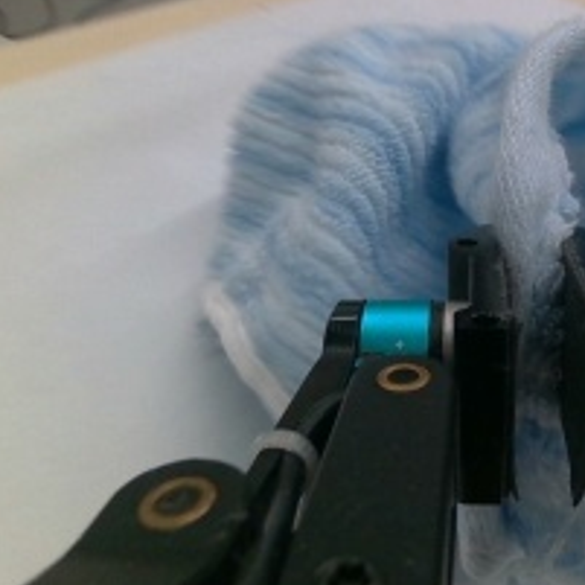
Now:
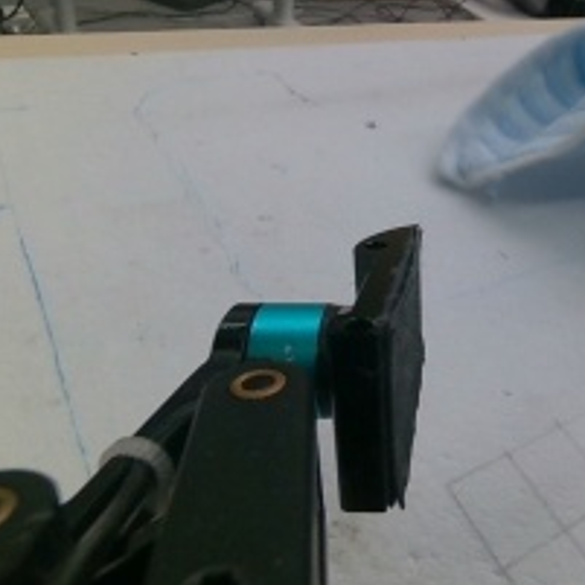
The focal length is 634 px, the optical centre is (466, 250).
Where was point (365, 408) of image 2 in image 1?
on the gripper
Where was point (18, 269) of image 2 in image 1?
out of view
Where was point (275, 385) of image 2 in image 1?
on the gripper
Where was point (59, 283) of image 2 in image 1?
out of view
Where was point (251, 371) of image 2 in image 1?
on the gripper
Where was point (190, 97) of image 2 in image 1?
out of view
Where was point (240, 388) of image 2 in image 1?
on the gripper
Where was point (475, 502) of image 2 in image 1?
out of view
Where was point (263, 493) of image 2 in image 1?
on the gripper
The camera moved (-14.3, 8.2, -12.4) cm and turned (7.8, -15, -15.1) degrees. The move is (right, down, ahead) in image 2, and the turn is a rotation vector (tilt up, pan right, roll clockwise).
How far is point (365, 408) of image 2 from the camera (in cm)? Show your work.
Same point in image 1: it moves with the camera, so can't triangulate
Depth ≈ 7.5 cm
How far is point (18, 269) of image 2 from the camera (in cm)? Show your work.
Same point in image 1: out of view, so can't triangulate
Depth ≈ 18.6 cm
